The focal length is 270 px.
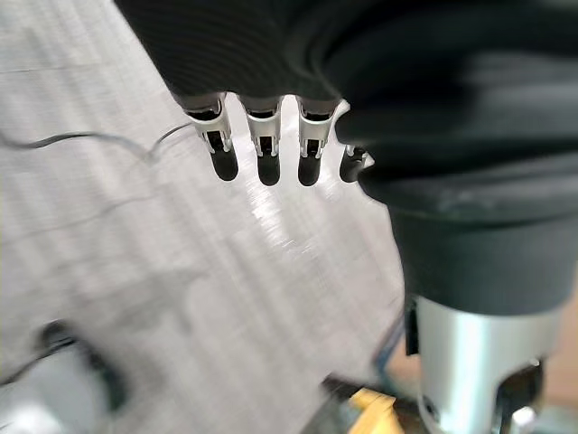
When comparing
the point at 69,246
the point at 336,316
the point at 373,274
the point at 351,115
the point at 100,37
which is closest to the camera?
the point at 351,115

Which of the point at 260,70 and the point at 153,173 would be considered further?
the point at 153,173

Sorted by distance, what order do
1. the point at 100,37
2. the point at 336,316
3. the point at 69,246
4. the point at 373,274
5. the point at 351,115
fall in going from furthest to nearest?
1. the point at 373,274
2. the point at 336,316
3. the point at 100,37
4. the point at 69,246
5. the point at 351,115

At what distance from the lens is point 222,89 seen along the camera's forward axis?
3.57 inches

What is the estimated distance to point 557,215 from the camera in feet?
0.16

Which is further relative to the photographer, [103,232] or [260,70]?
[103,232]

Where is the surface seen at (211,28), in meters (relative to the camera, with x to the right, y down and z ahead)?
(-0.020, -0.046, 0.063)

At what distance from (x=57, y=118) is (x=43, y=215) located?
0.19 meters

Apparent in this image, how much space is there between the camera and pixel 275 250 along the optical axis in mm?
742

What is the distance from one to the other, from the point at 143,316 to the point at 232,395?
257 millimetres

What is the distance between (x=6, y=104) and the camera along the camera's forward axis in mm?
482

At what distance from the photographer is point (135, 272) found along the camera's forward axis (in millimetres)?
545

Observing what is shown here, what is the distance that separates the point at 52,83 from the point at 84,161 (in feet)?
0.54

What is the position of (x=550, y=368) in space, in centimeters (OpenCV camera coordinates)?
(51.4, 28.9, 55.0)

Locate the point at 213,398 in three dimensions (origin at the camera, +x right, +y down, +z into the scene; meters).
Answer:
(-0.175, 0.360, 0.571)

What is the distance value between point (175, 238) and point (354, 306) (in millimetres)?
566

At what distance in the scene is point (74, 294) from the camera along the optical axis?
483 mm

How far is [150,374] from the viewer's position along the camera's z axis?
51.9 centimetres

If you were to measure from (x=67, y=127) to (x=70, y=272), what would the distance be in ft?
0.93

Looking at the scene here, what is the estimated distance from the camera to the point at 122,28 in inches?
25.05

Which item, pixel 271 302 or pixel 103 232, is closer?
pixel 103 232

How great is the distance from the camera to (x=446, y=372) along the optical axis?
0.238ft

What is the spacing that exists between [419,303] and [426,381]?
0.103ft
